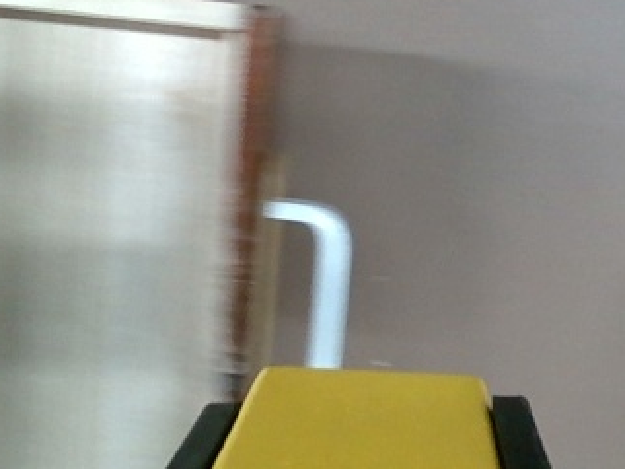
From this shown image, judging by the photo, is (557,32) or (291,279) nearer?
(557,32)

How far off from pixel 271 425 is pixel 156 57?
0.778 feet

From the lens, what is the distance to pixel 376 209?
0.458 meters

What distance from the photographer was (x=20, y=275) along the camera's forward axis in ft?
1.236

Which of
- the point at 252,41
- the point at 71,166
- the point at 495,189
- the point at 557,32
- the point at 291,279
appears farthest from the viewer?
the point at 291,279

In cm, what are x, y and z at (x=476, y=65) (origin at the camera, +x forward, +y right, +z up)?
(42.9, 9.6, 9.9)

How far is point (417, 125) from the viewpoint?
443mm

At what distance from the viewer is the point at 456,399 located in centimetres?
15.0

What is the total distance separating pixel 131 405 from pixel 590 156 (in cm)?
28.5

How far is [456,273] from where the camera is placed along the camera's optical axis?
459 mm

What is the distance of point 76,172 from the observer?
1.183 ft

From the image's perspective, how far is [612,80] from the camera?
418 millimetres

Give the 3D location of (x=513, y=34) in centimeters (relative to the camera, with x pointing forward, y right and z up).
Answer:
(42.1, 11.7, 11.7)

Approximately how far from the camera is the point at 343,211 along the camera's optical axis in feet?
1.514

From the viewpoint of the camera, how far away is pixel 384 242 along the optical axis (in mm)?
462

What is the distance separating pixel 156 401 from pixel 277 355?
0.379 feet

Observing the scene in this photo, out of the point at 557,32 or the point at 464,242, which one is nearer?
the point at 557,32

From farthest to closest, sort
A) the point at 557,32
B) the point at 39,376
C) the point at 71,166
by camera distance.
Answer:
1. the point at 557,32
2. the point at 39,376
3. the point at 71,166

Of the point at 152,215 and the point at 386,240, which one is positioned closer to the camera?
the point at 152,215

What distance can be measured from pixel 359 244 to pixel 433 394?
31.4 cm

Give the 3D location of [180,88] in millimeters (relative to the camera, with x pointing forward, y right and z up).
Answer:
(344, -59, 66)

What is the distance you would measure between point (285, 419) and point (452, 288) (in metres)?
0.331

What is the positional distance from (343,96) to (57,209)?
17.2 centimetres
